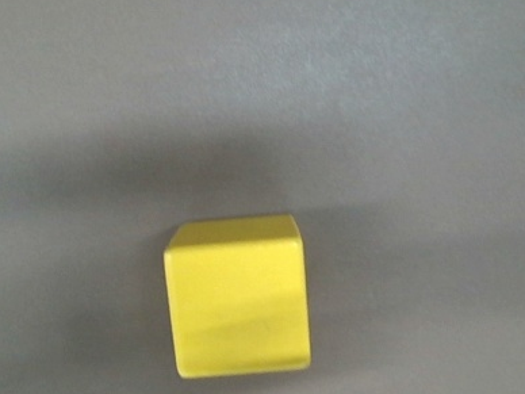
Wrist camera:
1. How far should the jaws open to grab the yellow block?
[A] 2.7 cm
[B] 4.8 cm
B
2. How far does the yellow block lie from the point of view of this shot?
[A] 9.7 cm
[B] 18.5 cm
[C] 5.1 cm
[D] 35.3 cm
B
